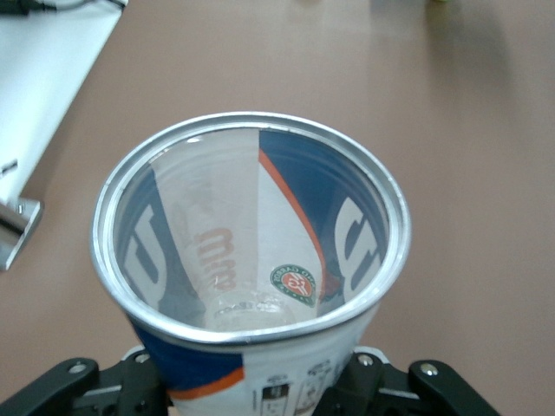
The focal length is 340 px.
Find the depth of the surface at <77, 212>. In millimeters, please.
It's roughly 402 millimeters from the lens.
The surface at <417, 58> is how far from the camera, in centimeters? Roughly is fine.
It's 54 centimeters away.
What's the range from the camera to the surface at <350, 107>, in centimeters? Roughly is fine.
Roughly 49 centimeters.
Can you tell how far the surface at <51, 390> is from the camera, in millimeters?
It's about 95 millimeters away.
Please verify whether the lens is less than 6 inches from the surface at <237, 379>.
Yes.
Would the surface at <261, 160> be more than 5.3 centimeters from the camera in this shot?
Yes.
